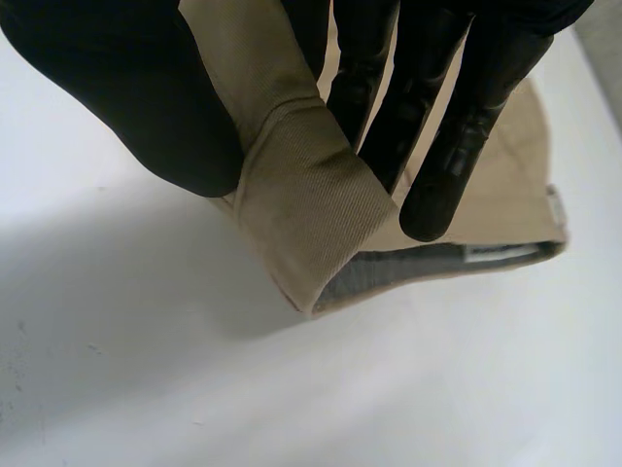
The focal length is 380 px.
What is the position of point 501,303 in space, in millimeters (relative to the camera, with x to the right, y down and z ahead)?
(202, 76, 397)

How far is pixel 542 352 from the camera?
15.91 inches

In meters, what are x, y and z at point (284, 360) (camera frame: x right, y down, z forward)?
(-0.017, 0.093, 0.274)

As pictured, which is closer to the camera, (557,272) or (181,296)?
(181,296)

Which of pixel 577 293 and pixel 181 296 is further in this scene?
pixel 577 293

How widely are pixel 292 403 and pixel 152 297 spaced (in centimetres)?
12.2

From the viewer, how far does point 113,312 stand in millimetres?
236

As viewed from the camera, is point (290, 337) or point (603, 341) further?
point (603, 341)

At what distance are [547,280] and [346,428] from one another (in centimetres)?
30.3

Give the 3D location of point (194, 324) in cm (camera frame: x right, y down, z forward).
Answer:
(-7.5, 6.2, 25.3)

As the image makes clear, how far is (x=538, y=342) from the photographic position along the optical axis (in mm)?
406

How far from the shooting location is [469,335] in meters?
0.367

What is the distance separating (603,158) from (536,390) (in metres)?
0.372

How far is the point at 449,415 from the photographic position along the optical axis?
0.330 m

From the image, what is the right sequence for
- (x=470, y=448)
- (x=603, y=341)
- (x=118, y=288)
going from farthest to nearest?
(x=603, y=341), (x=470, y=448), (x=118, y=288)

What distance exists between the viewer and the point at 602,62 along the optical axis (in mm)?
593

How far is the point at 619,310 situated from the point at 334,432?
43.2 cm

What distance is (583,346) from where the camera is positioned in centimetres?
43.5

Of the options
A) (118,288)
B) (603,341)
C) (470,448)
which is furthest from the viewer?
(603,341)

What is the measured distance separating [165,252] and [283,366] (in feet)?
0.374

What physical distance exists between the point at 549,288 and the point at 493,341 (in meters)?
0.117

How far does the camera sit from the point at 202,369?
9.86 inches

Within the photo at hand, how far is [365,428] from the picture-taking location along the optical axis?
0.290 m
